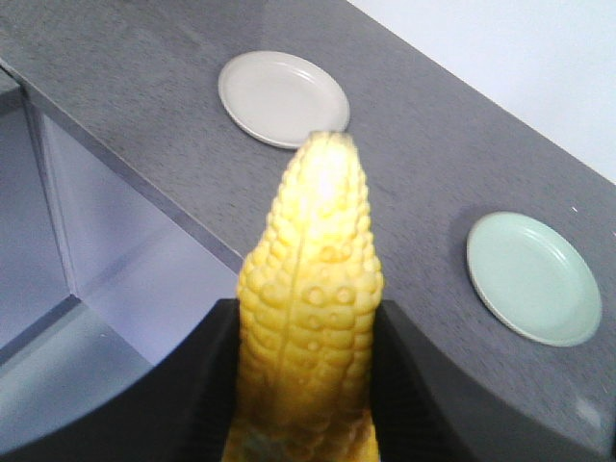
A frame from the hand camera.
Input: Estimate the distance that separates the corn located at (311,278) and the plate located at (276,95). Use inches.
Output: approximately 25.7 in
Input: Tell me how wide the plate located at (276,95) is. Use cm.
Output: approximately 19.8 cm
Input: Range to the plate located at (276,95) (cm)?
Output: approximately 72.2 cm
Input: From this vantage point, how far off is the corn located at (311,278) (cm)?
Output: approximately 10.0 cm
